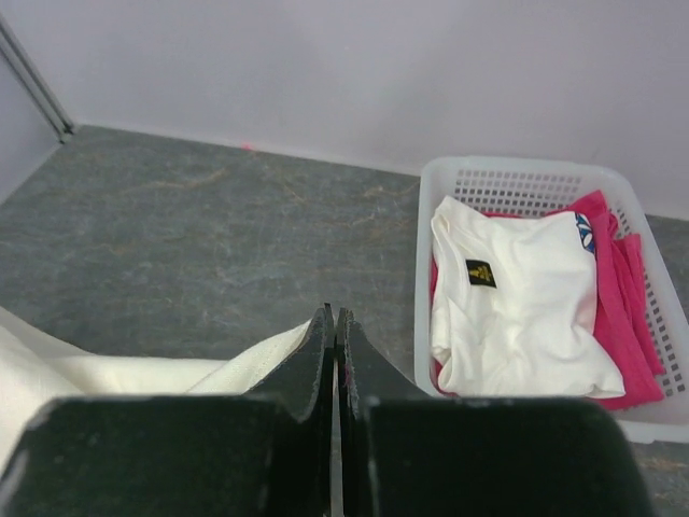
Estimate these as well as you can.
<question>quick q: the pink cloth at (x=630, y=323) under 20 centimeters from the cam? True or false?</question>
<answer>false</answer>
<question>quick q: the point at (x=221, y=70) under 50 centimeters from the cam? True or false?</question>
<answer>false</answer>
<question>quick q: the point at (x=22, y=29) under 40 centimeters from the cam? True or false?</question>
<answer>false</answer>
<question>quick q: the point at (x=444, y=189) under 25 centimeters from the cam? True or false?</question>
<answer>false</answer>
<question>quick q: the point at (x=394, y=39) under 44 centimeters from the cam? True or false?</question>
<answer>false</answer>
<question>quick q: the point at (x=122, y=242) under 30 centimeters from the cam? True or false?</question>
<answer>false</answer>
